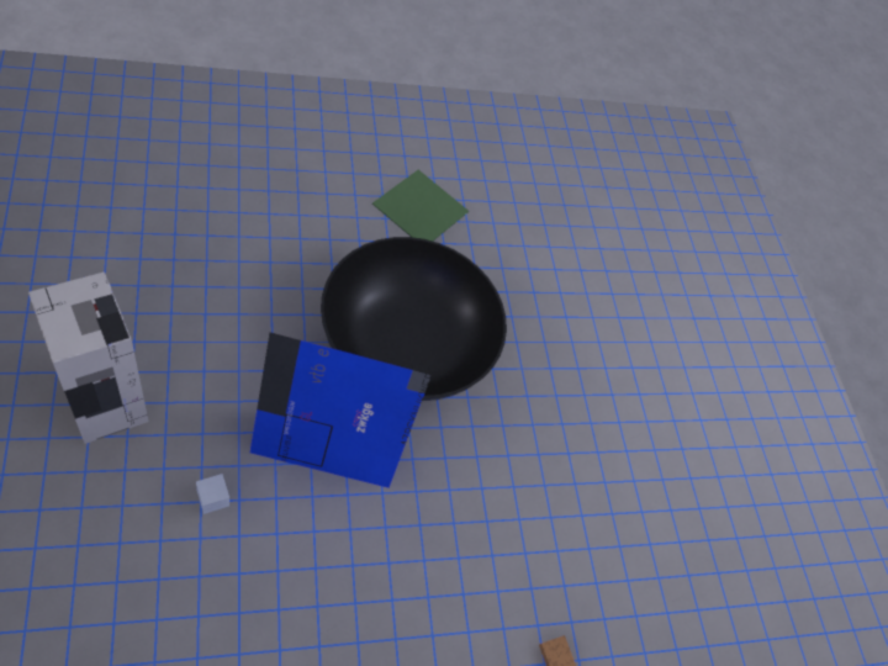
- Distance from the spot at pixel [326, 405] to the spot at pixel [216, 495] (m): 0.123 m
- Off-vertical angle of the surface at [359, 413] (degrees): 15 deg
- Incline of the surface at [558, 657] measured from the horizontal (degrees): 0 deg
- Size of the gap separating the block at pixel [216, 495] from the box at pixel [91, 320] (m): 0.080 m
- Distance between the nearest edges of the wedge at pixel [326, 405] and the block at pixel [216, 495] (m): 0.036 m
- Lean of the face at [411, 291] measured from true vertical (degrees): 56 deg
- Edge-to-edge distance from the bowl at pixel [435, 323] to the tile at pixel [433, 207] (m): 0.053 m
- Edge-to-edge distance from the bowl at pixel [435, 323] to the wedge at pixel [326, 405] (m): 0.025 m
